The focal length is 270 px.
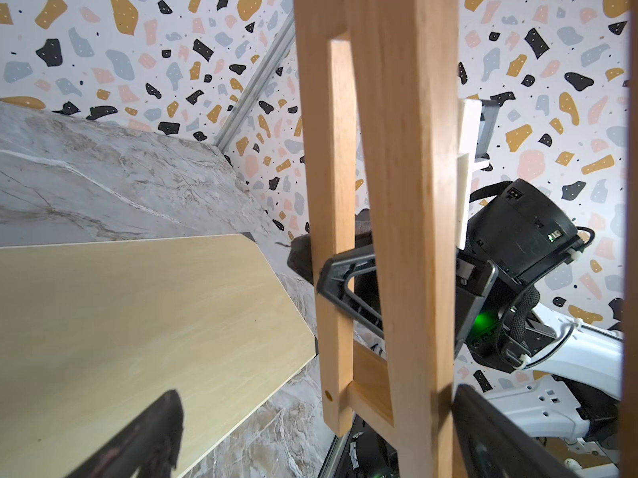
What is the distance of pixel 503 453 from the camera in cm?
6.6

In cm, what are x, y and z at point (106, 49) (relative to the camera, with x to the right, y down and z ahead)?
(-37.2, -31.1, 48.1)

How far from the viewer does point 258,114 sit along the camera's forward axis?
0.793 meters

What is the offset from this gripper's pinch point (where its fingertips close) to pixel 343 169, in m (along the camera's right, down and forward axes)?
(0.010, -0.080, 0.016)

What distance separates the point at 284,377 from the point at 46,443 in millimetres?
292

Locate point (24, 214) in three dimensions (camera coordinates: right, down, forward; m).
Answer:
(-0.367, -0.028, 0.336)

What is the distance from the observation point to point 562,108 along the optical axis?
501 millimetres

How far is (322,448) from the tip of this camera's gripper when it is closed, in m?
0.420

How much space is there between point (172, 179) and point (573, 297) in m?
0.853

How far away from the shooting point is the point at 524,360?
24.3 centimetres

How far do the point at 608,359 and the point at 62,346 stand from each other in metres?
0.579

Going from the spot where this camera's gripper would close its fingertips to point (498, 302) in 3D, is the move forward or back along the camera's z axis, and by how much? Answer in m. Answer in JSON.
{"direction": "forward", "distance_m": 0.141}

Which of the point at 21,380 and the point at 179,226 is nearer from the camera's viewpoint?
the point at 21,380

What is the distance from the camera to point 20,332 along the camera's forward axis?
0.263 meters

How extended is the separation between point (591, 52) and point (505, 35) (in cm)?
14.0

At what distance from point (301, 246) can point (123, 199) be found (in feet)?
1.509

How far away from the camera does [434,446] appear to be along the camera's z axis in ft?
0.306

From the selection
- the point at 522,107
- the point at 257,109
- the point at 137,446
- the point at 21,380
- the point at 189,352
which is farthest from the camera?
the point at 257,109

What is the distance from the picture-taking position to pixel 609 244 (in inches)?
19.49

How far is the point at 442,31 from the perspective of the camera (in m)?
0.060

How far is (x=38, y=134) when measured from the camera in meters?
0.421

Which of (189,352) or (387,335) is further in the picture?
(189,352)

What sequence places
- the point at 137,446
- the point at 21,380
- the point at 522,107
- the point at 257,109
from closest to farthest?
1. the point at 137,446
2. the point at 21,380
3. the point at 522,107
4. the point at 257,109

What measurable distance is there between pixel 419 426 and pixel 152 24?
0.683m

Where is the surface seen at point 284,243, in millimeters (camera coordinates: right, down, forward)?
(-93, 15, 734)

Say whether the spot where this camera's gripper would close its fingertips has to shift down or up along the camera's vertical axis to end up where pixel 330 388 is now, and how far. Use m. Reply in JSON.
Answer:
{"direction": "down", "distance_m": 0.035}

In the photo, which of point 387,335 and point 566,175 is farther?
point 566,175
